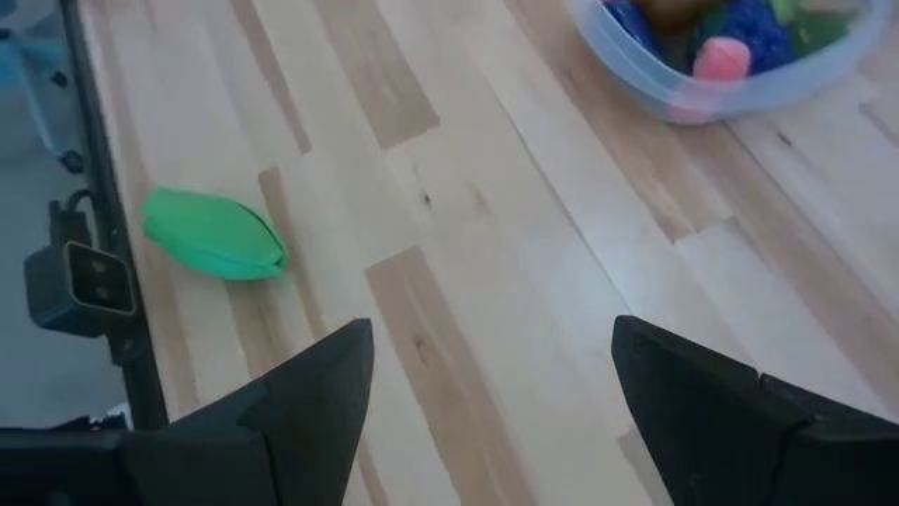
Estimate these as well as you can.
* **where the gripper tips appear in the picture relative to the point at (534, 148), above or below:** below
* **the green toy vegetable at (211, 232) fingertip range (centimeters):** 22.2
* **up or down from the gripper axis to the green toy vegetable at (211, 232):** down
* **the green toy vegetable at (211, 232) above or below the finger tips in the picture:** above
